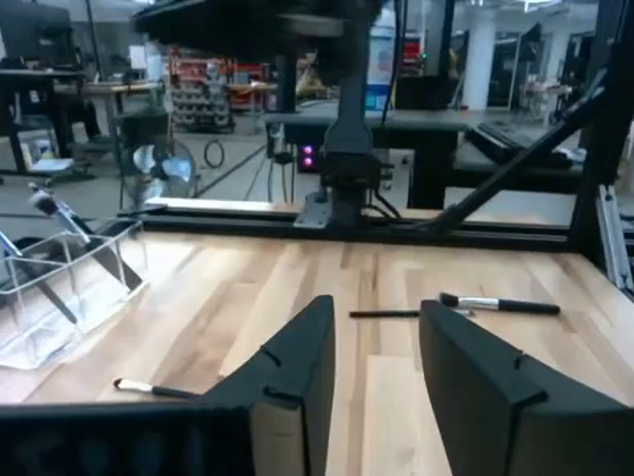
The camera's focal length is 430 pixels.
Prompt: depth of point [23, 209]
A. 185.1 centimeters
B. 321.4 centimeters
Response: B

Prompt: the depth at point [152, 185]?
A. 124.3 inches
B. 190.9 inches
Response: A

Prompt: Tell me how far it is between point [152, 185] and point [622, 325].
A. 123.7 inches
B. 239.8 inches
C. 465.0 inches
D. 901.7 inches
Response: A

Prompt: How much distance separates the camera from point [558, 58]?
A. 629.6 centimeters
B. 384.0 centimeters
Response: B

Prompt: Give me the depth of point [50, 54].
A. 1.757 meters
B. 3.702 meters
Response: B

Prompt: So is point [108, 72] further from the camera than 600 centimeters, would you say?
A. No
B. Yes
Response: A

